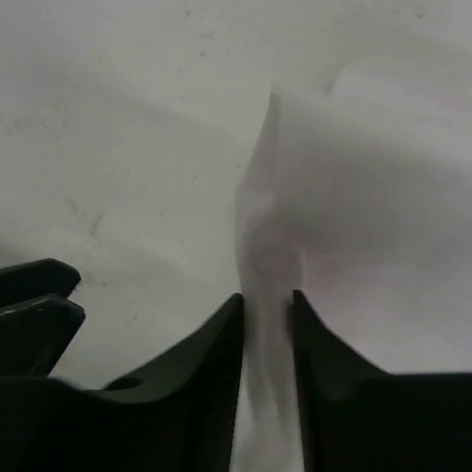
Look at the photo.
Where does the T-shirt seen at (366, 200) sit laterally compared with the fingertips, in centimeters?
4.5 to the right
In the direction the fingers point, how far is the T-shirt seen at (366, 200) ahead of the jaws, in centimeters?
6.4
